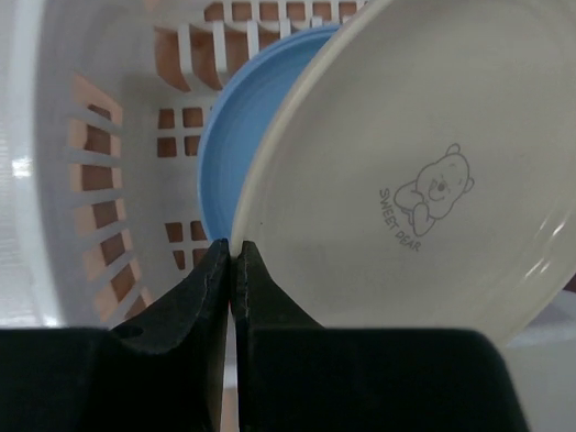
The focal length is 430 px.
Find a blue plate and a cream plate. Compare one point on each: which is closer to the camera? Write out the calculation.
Blue plate: pixel (244, 110), depth ≈ 28.5 cm
Cream plate: pixel (418, 194), depth ≈ 17.4 cm
Comparison: 17.4 < 28.5
Answer: cream plate
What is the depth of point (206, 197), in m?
0.285
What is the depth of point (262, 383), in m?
0.031
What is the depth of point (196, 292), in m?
0.097
